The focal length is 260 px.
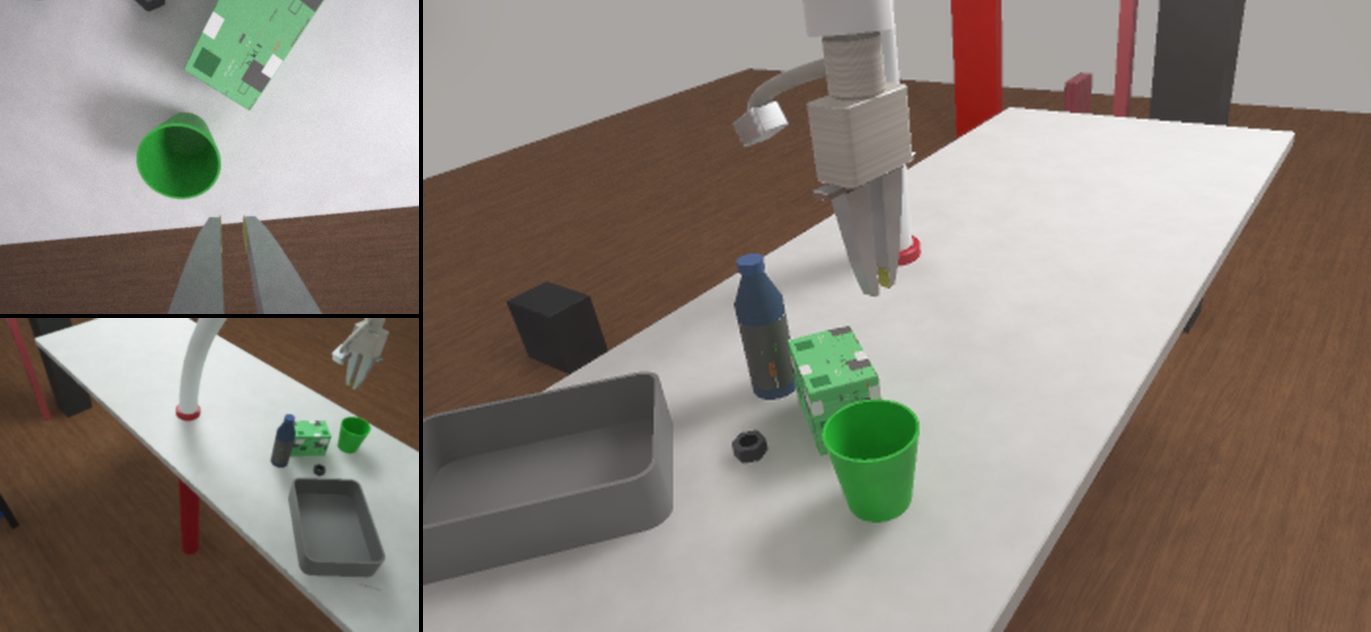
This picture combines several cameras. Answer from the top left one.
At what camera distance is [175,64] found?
0.319 meters

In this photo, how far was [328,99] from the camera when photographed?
13.08 inches

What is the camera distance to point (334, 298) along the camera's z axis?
5.925ft

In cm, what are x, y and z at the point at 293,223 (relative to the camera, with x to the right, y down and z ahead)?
(51.1, 40.9, 151.7)

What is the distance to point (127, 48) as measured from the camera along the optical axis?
0.313 m

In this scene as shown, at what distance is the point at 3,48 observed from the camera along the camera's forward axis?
317 mm

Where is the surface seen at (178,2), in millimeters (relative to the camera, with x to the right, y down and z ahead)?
(-33, -165, 293)

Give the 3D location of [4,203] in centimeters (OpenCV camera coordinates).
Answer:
(-32.3, 7.6, 41.1)

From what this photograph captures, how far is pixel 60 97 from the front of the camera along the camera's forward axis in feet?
1.112

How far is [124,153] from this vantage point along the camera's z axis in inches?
14.58

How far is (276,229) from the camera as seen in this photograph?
1.539 metres

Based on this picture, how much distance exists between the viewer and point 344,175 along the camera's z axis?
378 mm
